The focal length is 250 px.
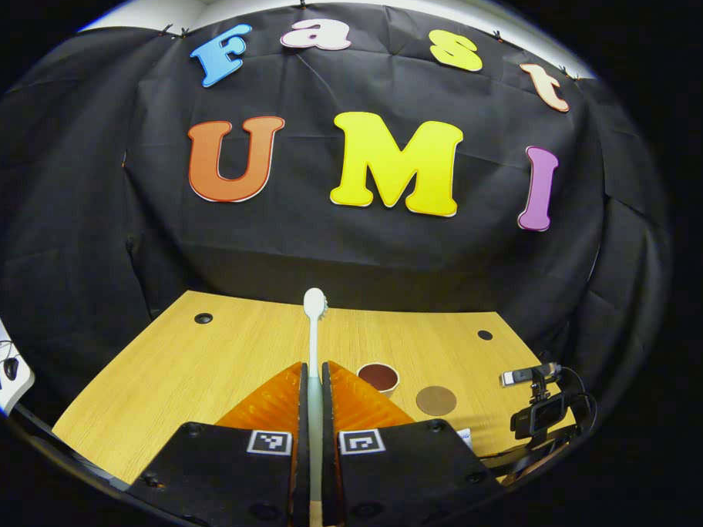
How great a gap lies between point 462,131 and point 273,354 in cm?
78.3

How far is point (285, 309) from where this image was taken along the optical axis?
62.8cm

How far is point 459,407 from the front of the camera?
1.190 feet

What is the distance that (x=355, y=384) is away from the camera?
0.11 metres

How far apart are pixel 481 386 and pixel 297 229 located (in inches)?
23.82

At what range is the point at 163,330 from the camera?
1.400 feet

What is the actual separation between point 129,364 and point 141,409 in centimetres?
12.8

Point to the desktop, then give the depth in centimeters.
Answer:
(195,375), 34.5 centimeters

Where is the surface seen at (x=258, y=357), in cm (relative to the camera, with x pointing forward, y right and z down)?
(43.9, -18.2, 21.9)

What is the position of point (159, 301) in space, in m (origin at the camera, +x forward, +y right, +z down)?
(0.603, -0.603, 0.141)

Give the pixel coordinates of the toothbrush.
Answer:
[313, 344]

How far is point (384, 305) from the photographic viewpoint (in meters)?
0.68

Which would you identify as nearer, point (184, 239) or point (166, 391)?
point (166, 391)

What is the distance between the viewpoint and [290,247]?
1.999 feet

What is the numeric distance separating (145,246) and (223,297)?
305 mm

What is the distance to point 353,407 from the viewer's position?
0.304ft

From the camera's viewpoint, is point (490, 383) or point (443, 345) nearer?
point (490, 383)

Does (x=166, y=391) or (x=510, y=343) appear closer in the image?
(x=166, y=391)

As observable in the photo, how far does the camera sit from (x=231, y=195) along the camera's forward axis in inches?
21.77

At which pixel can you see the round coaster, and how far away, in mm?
[437, 401], 383 mm
